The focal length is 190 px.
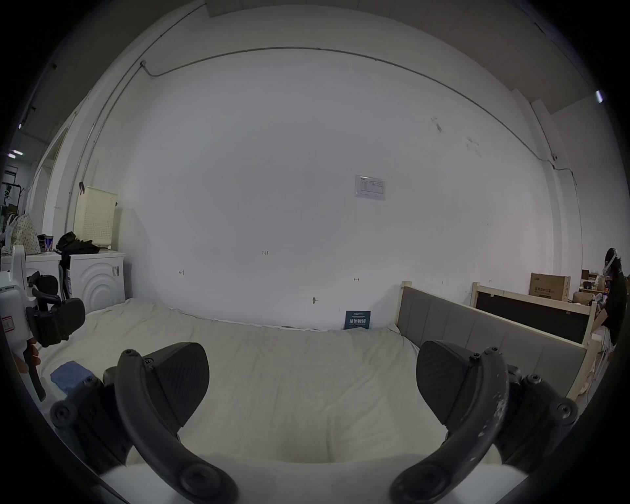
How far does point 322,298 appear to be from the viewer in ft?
3.923

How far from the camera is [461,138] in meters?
1.281

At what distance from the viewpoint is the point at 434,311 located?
30.19 inches

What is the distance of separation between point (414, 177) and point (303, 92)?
115.1cm

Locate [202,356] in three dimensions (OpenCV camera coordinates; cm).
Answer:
(-6.1, 5.7, 8.0)

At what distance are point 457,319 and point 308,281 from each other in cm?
87.9

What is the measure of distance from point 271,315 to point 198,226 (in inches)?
31.69

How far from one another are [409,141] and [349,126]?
20.36 inches

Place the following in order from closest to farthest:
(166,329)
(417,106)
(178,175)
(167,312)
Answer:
1. (166,329)
2. (167,312)
3. (178,175)
4. (417,106)

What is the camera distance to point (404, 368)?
0.640 meters

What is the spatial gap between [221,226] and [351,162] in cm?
100.2

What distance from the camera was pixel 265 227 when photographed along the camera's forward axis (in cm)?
117.0

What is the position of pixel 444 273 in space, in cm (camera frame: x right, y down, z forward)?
(103.7, 16.7, 125.6)

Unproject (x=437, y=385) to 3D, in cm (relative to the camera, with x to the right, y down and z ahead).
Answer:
(5.7, 6.2, 6.0)

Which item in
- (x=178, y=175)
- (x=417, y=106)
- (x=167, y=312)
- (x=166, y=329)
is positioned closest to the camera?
(x=166, y=329)

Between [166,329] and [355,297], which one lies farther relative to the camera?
[355,297]

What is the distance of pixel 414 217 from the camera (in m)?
1.239

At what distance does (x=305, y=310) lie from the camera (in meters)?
1.187

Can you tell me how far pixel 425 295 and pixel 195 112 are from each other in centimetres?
222.4

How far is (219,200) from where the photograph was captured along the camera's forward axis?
1.145 m

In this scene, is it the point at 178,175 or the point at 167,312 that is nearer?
the point at 167,312

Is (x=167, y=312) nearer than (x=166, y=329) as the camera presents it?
No

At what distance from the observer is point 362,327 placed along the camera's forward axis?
1198 millimetres
